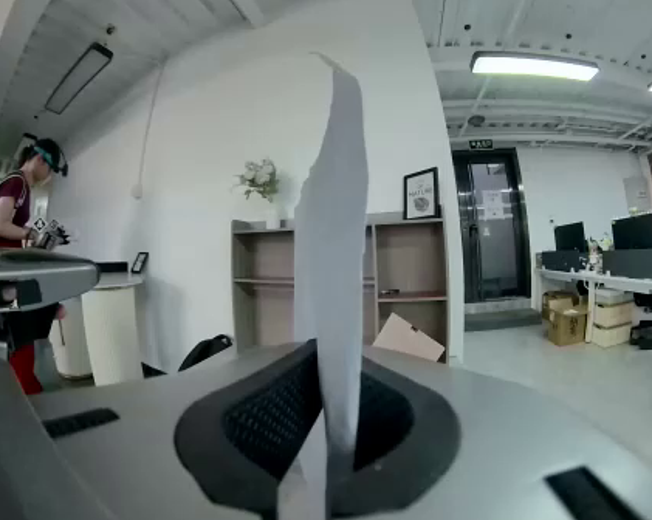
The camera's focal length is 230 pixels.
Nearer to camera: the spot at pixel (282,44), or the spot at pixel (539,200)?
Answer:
the spot at pixel (282,44)
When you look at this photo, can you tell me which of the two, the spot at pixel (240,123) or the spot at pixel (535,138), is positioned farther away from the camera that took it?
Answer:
the spot at pixel (535,138)
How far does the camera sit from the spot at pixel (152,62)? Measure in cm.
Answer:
144.5 cm
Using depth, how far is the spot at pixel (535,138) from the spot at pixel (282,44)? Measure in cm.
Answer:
432.7 cm
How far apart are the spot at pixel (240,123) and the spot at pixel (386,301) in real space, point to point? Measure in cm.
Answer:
124.6 cm
